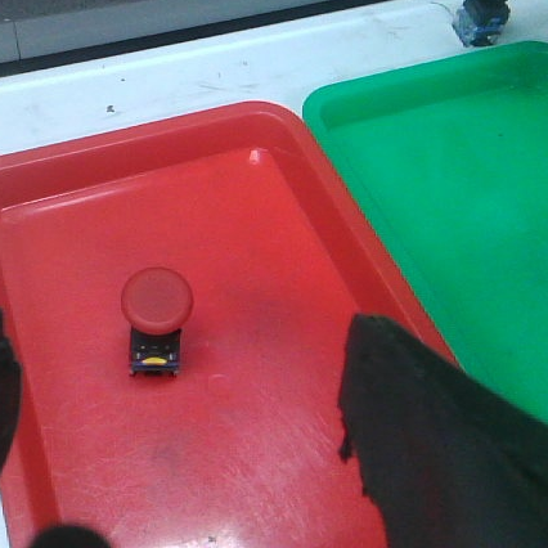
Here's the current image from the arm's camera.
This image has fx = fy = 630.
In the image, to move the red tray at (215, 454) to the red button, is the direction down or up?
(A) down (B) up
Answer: B
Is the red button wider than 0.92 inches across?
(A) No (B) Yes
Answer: B
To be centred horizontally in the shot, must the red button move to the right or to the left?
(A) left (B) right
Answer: B
